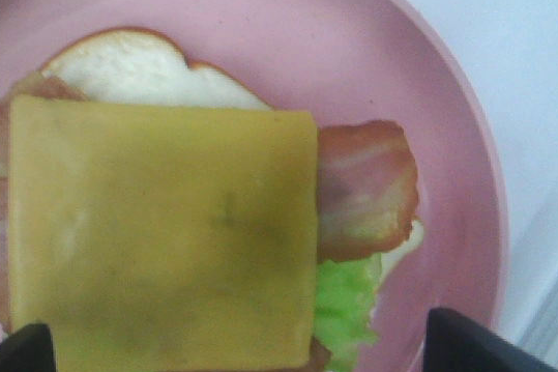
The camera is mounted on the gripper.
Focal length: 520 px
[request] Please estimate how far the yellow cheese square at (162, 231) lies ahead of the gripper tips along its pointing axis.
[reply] 31 mm
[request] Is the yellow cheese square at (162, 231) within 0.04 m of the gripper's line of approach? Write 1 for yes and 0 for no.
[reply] 1
